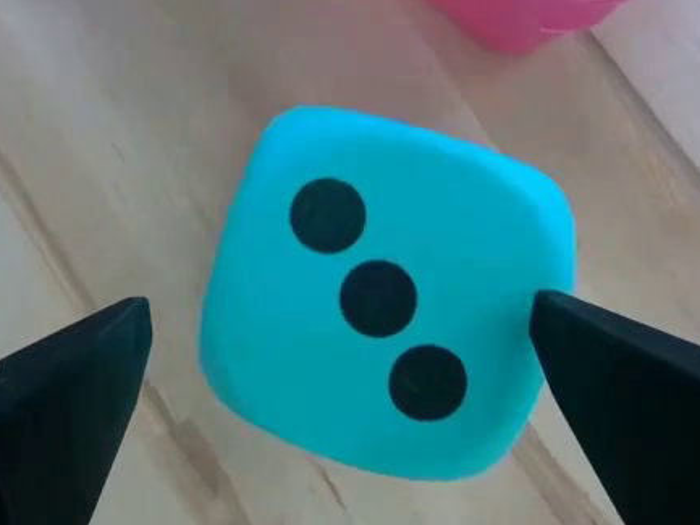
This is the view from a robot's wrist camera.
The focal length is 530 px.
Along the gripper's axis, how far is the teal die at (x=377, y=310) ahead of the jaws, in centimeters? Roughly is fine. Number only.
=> 1
